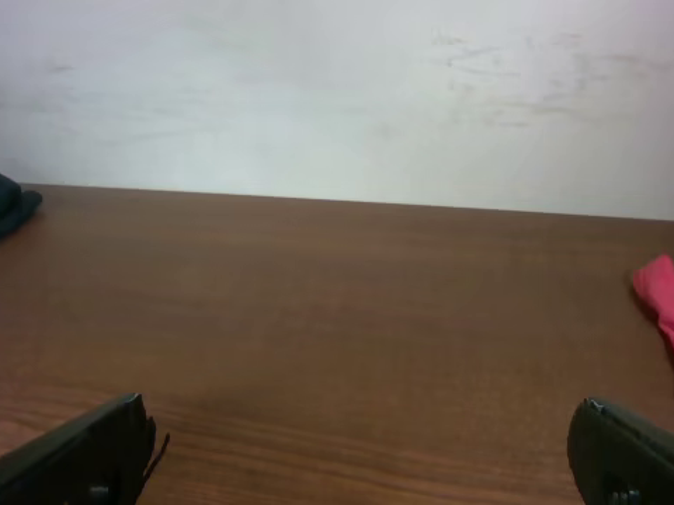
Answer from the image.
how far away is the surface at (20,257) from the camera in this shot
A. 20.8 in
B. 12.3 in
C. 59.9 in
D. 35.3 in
A. 20.8 in
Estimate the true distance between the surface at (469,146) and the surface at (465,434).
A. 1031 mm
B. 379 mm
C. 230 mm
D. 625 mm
B. 379 mm
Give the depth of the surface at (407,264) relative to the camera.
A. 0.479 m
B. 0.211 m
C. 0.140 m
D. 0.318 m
A. 0.479 m
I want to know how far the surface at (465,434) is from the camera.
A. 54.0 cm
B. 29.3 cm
B. 29.3 cm
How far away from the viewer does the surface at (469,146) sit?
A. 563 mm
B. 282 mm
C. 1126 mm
A. 563 mm
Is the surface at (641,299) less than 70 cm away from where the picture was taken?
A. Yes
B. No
A. Yes
